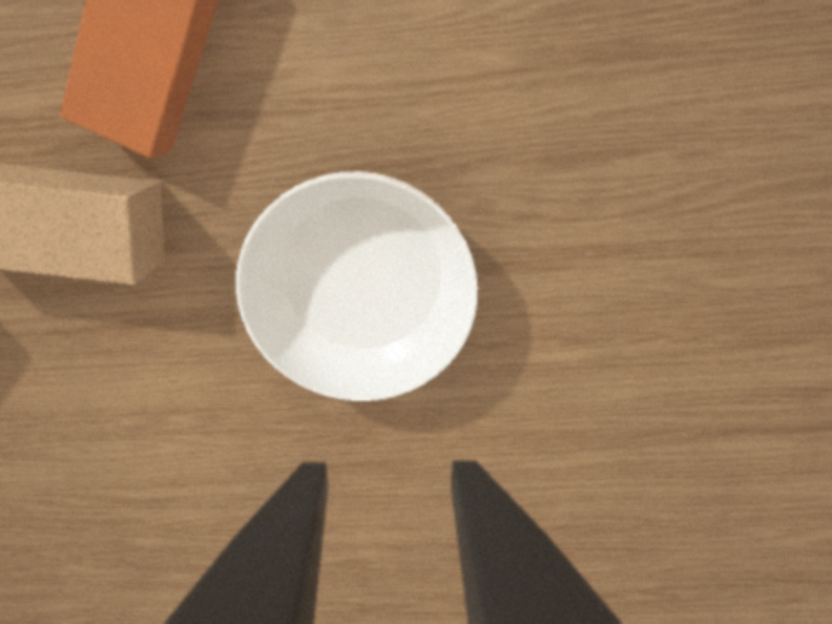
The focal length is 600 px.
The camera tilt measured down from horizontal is 67 deg.
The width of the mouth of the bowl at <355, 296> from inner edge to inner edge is 113 millimeters.
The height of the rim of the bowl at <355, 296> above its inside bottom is 28 millimeters.
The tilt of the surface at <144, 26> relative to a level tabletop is 0 deg.
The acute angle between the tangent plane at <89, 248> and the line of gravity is 90 deg.
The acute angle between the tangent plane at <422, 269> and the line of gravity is 90 deg.
